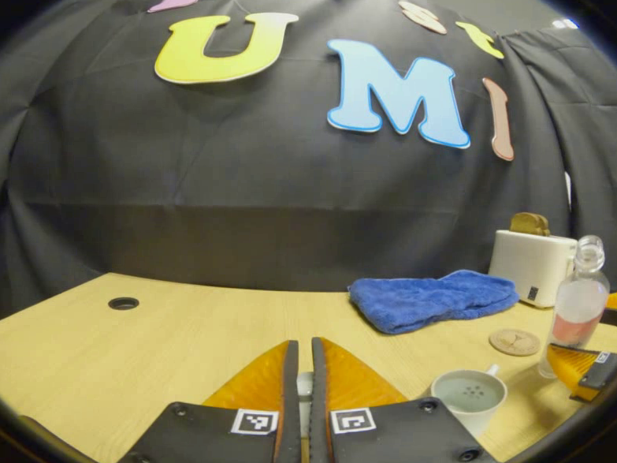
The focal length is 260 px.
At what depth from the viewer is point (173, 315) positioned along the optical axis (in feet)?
1.091

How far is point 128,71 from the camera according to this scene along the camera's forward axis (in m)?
0.389

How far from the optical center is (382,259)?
1.753ft

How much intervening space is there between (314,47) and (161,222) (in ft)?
1.952

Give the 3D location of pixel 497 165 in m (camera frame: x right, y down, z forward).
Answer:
(0.552, -0.219, 0.557)

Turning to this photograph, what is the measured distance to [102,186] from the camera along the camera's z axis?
417 mm

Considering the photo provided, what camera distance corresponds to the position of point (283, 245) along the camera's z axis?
50.3cm

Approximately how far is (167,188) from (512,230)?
805 millimetres

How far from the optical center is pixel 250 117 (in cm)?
46.7

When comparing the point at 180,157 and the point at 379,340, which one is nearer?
the point at 379,340

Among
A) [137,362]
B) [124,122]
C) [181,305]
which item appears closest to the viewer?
[137,362]

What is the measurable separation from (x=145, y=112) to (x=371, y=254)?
62.3cm

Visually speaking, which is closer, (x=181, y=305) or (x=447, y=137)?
(x=181, y=305)

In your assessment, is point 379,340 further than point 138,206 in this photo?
No

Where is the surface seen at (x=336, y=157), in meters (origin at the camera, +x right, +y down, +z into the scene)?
(0.060, -0.175, 0.499)

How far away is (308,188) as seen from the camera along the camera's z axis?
49.7cm

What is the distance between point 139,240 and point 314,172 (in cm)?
41.4

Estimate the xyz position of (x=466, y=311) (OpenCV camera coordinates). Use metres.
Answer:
(0.288, 0.162, 0.369)

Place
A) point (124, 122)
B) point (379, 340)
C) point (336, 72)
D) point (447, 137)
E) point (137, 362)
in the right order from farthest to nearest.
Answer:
point (447, 137) → point (336, 72) → point (124, 122) → point (379, 340) → point (137, 362)

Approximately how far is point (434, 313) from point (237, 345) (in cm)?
30.2

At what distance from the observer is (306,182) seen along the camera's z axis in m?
0.496

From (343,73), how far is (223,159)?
1.197 feet

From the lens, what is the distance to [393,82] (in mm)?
498
